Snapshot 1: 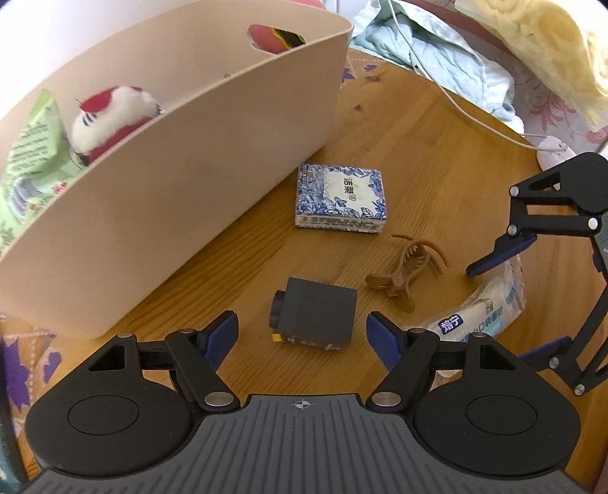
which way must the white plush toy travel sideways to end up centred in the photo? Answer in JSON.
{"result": "right"}
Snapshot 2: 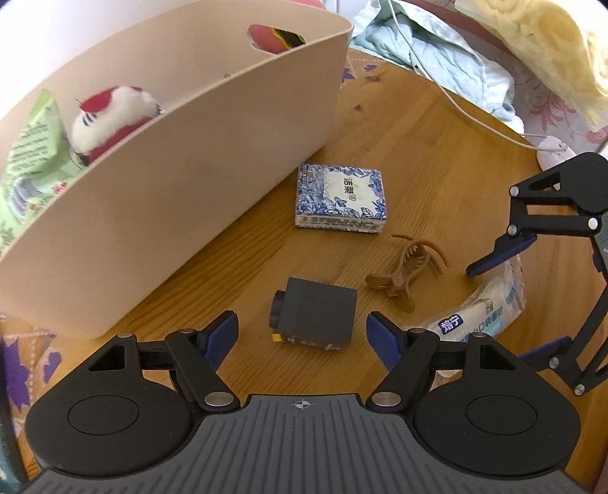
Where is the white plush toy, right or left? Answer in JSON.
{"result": "left"}
